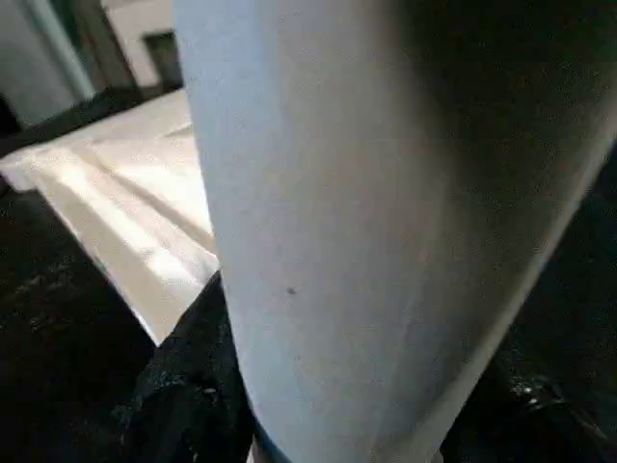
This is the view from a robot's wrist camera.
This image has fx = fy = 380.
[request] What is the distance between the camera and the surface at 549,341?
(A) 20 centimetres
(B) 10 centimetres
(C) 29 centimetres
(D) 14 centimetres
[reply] (A)
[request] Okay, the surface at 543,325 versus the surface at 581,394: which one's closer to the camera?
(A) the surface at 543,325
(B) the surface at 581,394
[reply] (B)
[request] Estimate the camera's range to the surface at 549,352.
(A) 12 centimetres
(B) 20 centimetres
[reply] (B)
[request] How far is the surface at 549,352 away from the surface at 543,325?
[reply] 2 centimetres
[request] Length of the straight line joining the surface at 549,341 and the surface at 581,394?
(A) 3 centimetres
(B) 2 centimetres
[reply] (A)
